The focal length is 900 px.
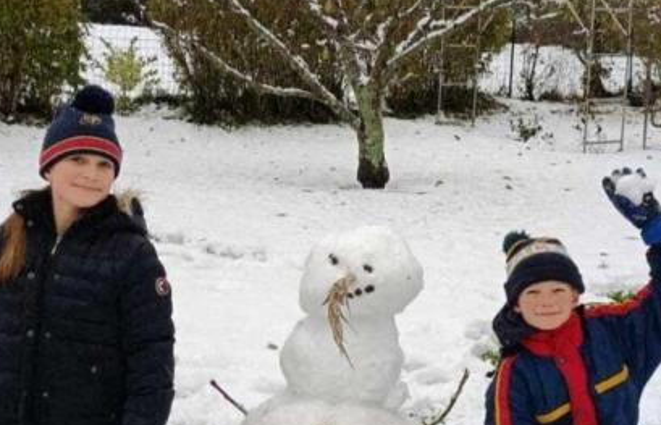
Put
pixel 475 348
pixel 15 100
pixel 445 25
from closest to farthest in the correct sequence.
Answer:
1. pixel 475 348
2. pixel 445 25
3. pixel 15 100

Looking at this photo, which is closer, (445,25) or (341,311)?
(341,311)

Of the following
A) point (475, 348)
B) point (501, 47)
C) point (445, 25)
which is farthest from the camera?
point (501, 47)

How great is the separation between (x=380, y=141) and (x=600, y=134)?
234 inches

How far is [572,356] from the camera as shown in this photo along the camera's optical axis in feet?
7.93

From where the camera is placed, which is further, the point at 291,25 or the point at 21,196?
the point at 291,25

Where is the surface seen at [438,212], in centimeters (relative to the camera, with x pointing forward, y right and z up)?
(743, 90, 0)

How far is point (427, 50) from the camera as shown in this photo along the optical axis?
13809 millimetres

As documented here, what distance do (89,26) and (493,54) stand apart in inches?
262

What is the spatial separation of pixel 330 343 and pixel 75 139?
85 cm

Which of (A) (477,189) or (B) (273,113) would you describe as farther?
(B) (273,113)

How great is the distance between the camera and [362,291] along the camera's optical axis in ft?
7.49

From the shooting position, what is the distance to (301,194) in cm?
808

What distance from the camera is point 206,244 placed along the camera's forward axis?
6182 millimetres

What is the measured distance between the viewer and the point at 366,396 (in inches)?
91.3

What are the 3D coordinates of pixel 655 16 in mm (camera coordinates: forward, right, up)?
(15490, 5697, 3430)

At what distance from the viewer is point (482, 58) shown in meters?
14.9

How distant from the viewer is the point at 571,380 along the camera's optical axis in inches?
94.4

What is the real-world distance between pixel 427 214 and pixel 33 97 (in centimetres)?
637

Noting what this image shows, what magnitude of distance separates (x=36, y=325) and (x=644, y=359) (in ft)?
5.39

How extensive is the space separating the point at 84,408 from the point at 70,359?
13 cm

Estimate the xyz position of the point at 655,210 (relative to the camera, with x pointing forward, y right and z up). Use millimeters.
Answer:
(2482, 908, 4)

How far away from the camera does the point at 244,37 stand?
1207 centimetres
